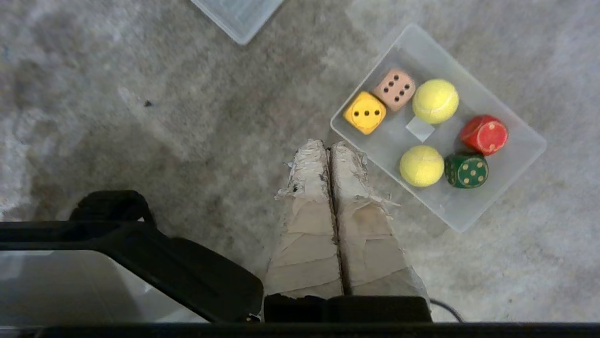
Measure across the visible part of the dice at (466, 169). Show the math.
True size ~ 5.4 cm
Endpoints: (466, 152), (466, 188)
Apparent size = 188 - 152 = 36 px
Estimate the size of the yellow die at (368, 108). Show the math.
True size ~ 5.0 cm
Endpoints: (354, 126), (377, 99)
Apparent size = sqrt((377 - 354)**2 + (126 - 99)**2) = 35 px
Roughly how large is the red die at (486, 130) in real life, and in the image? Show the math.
True size ~ 5.2 cm
Endpoints: (476, 149), (494, 117)
Apparent size = sqrt((494 - 476)**2 + (149 - 117)**2) = 37 px
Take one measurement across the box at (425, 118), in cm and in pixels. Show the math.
True size ~ 25.7 cm
Endpoints: (369, 72), (507, 187)
Apparent size = sqrt((507 - 369)**2 + (187 - 72)**2) = 180 px
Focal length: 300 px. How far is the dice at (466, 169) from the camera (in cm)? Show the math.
Distance from the camera = focal length * true size / apparent size = 300 * 5.4 / 36 = 45.0 cm
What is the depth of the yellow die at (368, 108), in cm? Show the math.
Distance from the camera = focal length * true size / apparent size = 300 * 5.0 / 35 = 42.9 cm
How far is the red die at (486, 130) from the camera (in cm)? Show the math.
Distance from the camera = focal length * true size / apparent size = 300 * 5.2 / 37 = 42.2 cm
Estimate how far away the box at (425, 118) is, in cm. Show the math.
Distance from the camera = focal length * true size / apparent size = 300 * 25.7 / 180 = 42.8 cm
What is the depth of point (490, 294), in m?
0.54
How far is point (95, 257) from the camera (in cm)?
29.0
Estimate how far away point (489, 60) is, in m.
0.47
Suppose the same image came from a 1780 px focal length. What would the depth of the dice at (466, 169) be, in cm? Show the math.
Distance from the camera = focal length * true size / apparent size = 1780 * 5.4 / 36 = 267.0 cm
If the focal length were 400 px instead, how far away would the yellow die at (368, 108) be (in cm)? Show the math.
Distance from the camera = focal length * true size / apparent size = 400 * 5.0 / 35 = 57.1 cm
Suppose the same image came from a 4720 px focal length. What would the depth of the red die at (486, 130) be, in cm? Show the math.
Distance from the camera = focal length * true size / apparent size = 4720 * 5.2 / 37 = 663.4 cm
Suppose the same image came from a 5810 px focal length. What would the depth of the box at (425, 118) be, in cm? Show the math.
Distance from the camera = focal length * true size / apparent size = 5810 * 25.7 / 180 = 829.5 cm
